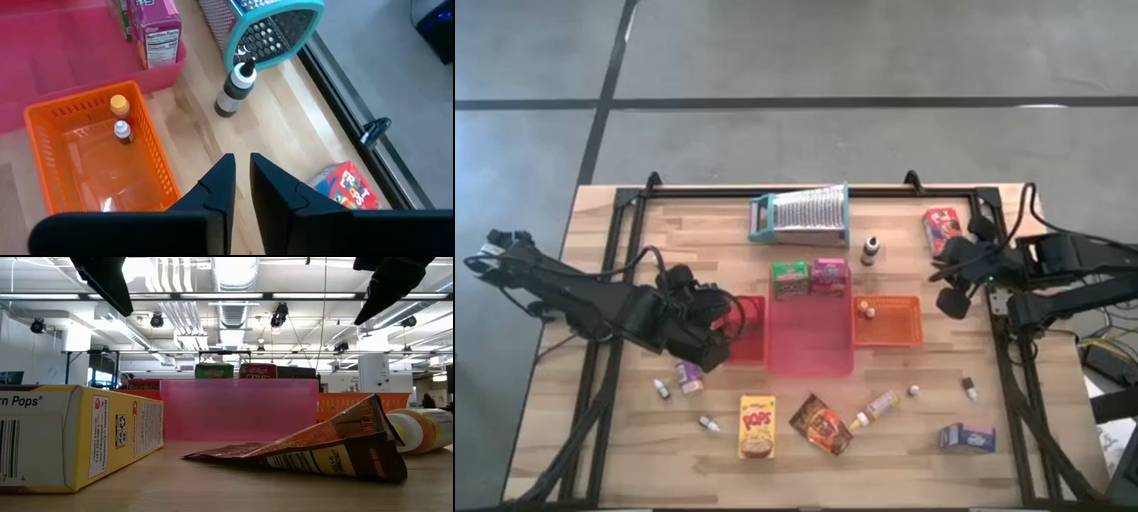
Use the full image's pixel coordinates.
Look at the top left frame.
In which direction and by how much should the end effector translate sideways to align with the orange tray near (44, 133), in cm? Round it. 20 to the left
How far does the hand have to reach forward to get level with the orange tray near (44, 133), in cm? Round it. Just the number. 12
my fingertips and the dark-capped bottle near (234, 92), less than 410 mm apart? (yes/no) Yes
